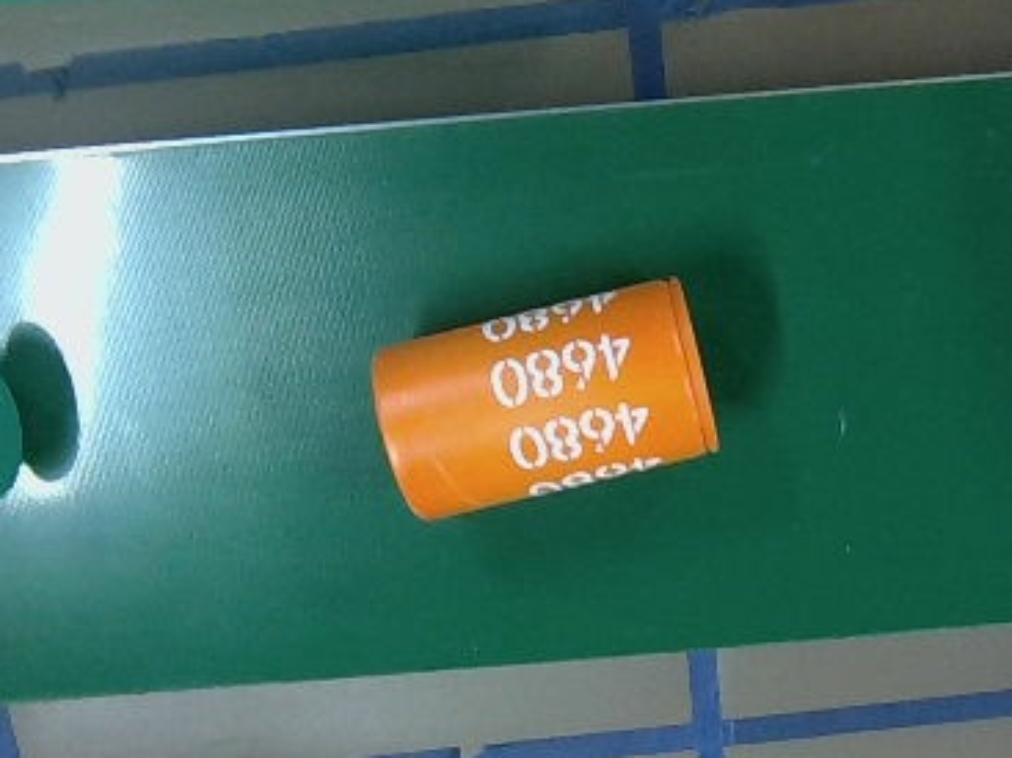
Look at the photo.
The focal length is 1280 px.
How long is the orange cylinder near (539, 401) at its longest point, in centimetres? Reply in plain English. The length of the orange cylinder near (539, 401) is about 8.0 centimeters.
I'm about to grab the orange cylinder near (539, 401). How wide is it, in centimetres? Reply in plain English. The width across the orange cylinder near (539, 401) works out to 4.5 centimeters.
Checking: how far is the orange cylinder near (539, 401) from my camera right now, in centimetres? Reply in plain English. The photo places the orange cylinder near (539, 401) at a depth of 31.1 centimeters.
